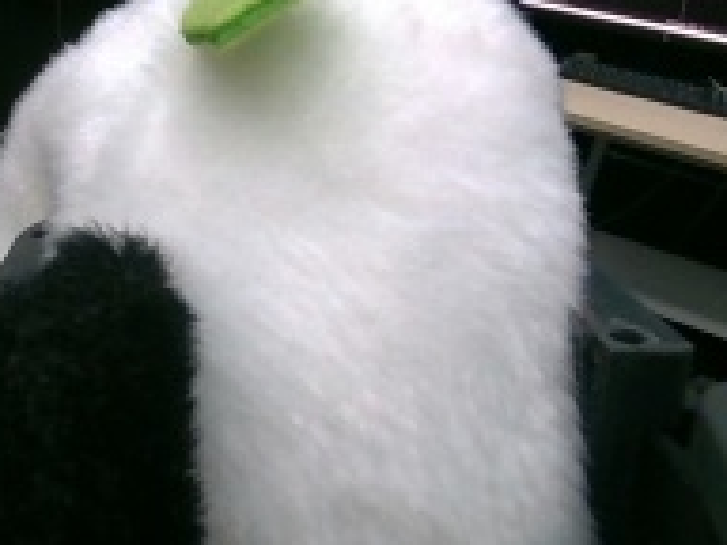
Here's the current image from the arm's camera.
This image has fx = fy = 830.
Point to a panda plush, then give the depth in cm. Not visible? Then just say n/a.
x=323, y=308, 7.0 centimeters
